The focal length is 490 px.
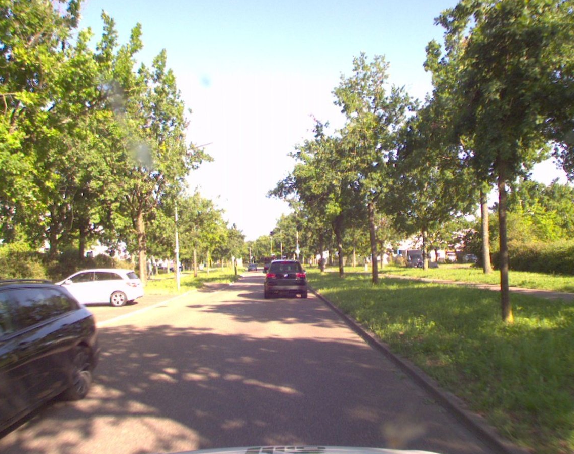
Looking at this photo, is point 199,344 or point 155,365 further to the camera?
point 199,344

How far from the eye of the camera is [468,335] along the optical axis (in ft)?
26.5

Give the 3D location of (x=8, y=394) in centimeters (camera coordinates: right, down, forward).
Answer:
(-246, 145, 419)

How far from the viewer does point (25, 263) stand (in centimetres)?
3079

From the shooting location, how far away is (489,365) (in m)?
6.02

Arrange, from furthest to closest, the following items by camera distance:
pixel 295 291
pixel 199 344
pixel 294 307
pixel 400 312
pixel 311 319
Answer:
pixel 295 291, pixel 294 307, pixel 311 319, pixel 400 312, pixel 199 344

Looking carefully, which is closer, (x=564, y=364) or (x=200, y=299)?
(x=564, y=364)

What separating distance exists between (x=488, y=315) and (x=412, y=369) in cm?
435

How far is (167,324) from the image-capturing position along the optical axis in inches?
519

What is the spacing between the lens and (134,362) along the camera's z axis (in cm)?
788

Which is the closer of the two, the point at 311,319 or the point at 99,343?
the point at 99,343

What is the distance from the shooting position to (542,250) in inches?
1319

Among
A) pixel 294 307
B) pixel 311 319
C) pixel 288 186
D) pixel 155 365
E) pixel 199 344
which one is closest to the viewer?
pixel 155 365

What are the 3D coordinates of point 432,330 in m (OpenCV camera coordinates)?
(2.50, 1.77, 8.48)

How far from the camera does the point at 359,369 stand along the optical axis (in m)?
6.91

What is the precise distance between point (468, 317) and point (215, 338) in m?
5.29

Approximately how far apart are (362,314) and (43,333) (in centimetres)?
845

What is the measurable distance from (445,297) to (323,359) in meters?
8.28

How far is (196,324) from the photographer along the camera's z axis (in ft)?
41.2

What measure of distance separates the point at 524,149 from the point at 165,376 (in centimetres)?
893

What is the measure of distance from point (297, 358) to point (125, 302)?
46.6 ft

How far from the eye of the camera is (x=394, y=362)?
287 inches

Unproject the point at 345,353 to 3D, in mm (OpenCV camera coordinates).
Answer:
(961, 2083, 8024)
